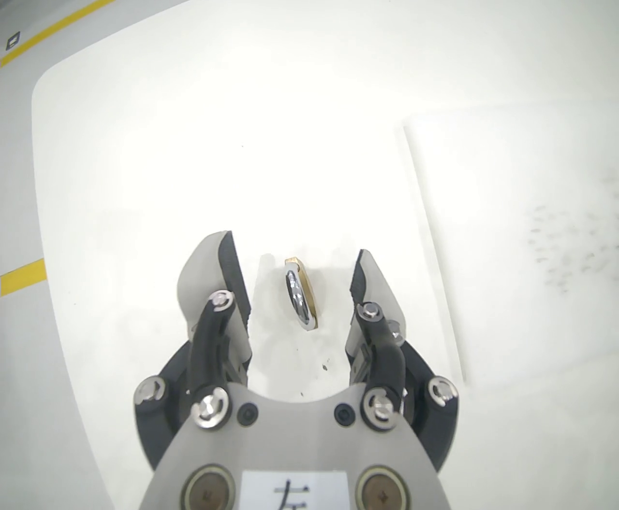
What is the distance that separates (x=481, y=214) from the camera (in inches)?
6.42

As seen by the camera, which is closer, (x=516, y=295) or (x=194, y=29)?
(x=516, y=295)

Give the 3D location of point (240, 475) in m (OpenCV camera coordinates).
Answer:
(-0.013, 0.048, 0.048)

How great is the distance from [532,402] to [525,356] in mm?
35

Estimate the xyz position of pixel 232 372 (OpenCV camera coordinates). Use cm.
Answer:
(-2.2, 3.7, 7.3)

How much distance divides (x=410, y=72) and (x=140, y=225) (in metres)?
0.248

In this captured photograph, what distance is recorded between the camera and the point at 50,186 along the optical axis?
0.624 ft

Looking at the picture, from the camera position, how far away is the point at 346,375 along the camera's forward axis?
164 mm

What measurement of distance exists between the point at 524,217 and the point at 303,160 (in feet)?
0.553

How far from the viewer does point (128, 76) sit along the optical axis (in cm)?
19.6

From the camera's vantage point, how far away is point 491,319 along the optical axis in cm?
15.8

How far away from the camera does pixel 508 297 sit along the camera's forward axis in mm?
158

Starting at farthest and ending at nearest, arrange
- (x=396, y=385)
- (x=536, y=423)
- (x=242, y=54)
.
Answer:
(x=242, y=54), (x=536, y=423), (x=396, y=385)

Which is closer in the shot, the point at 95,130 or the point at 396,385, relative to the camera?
the point at 396,385

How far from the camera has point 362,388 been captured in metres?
0.066

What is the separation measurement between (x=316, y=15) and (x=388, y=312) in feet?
0.827

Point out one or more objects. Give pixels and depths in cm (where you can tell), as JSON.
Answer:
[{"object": "small brass padlock", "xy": [310, 294]}, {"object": "thin white sheet", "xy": [436, 251], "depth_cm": 16.4}]

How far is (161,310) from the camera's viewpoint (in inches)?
6.91
